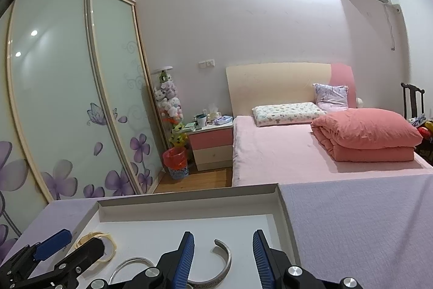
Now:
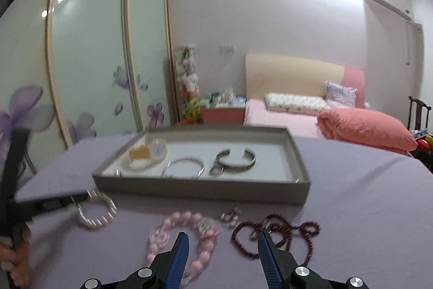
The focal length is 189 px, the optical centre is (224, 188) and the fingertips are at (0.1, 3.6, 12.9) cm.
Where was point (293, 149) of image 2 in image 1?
[286, 220]
